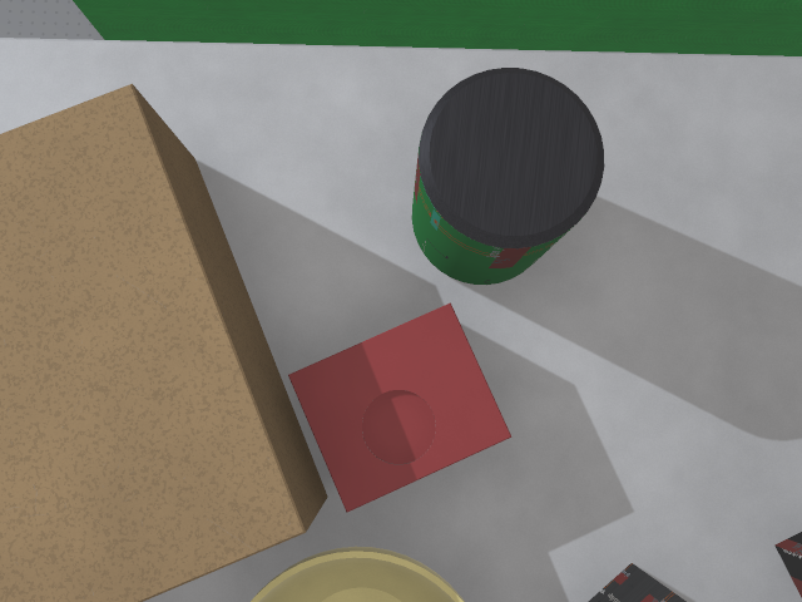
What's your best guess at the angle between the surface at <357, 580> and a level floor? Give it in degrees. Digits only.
41
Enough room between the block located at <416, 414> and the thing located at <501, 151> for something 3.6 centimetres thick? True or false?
false
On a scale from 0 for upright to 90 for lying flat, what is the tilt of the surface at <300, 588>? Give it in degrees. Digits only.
39
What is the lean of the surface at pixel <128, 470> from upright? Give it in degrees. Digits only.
90
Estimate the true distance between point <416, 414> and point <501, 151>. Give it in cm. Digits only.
12.5
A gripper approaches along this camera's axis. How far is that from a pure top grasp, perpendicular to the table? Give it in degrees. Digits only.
7
